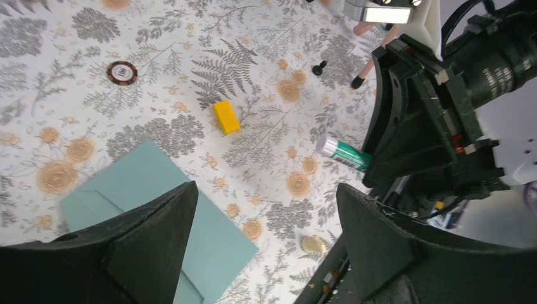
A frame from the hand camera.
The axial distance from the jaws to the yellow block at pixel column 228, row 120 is 0.23 metres.
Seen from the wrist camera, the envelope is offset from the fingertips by 0.16 metres to the left.
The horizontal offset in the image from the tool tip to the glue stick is 0.06 metres to the right.
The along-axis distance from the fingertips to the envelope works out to 0.13 metres.
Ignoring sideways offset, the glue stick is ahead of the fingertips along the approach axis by 0.08 metres.
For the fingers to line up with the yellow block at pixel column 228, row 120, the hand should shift 0.06 metres to the left.
